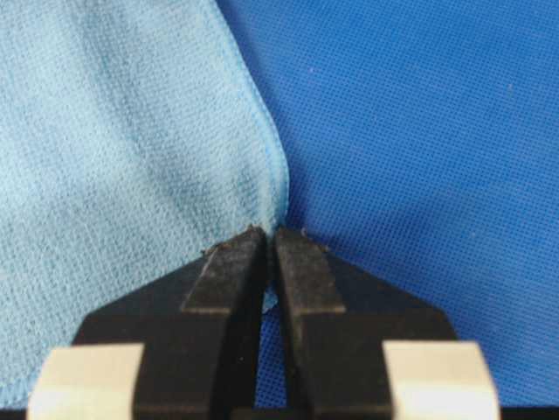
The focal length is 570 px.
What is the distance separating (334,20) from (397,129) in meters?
0.043

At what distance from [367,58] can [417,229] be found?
59mm

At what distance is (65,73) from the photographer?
0.176 m

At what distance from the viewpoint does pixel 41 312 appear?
6.65 inches

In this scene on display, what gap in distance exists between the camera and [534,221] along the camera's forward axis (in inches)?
6.91

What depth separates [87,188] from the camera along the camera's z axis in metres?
0.175

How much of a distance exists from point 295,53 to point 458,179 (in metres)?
0.066

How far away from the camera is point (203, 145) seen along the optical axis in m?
0.179

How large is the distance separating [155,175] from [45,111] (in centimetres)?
4.1

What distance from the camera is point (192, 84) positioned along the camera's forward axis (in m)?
0.184

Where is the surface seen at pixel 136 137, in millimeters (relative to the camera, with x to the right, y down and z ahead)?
(-44, -25, 178)

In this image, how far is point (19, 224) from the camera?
0.173 metres

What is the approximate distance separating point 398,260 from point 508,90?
2.70 inches

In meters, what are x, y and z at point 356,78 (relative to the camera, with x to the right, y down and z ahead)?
(0.026, -0.045, 0.185)

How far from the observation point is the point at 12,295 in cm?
17.0

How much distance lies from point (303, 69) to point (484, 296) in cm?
9.1

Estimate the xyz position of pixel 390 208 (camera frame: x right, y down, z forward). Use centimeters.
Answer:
(3.5, -0.3, 17.5)

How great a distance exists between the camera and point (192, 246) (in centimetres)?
17.3
